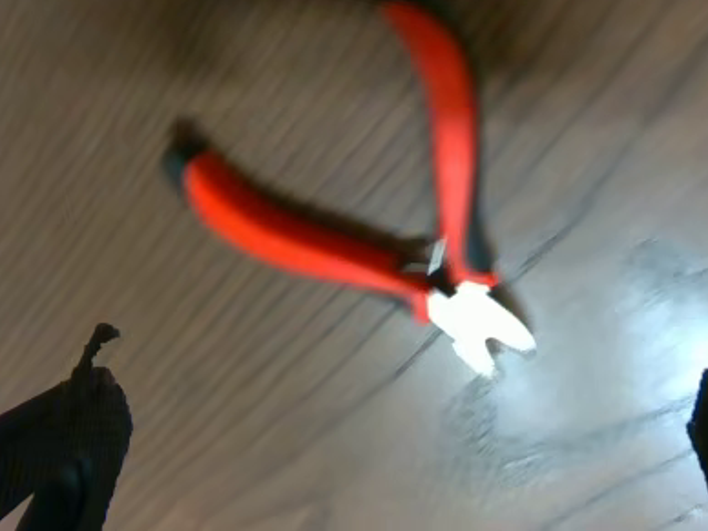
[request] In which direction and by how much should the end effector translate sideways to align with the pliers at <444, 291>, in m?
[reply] 0.010 m right
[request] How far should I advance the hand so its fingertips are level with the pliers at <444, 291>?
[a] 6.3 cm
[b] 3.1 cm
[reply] [a] 6.3 cm
